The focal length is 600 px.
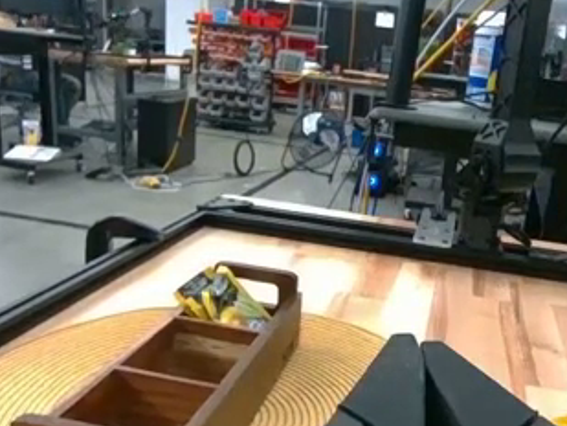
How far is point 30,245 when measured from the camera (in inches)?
111.62

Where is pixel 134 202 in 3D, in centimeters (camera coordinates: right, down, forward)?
(-80.2, -4.9, 345.2)

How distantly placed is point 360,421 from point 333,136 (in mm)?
4372

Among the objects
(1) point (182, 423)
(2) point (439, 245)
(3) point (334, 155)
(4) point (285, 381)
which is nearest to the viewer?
(1) point (182, 423)

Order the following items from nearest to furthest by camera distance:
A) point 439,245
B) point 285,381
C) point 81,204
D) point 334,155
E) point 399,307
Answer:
point 285,381, point 399,307, point 439,245, point 81,204, point 334,155

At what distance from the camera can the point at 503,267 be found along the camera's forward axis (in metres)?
0.693

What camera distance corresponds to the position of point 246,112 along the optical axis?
467.2 centimetres

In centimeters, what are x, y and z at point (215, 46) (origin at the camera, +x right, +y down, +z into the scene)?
(-47.4, -121.4, 459.7)

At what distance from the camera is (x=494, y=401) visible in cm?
7.4

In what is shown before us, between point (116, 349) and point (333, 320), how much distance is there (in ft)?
0.618

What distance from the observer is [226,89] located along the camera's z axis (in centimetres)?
467.2

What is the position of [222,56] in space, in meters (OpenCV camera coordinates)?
(-0.422, -1.150, 4.601)

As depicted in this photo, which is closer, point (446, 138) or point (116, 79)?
point (446, 138)

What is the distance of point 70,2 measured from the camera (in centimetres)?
393.0

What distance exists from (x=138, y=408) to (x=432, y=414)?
1.056ft

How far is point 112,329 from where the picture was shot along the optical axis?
1.659 feet

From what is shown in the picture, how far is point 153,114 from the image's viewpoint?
12.953ft

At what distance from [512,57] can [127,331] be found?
1.547 feet

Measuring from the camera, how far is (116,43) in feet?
14.188

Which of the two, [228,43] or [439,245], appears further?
[228,43]

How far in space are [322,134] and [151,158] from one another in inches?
47.50

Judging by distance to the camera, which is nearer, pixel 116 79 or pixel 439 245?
pixel 439 245

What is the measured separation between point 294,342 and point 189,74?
168.44 inches
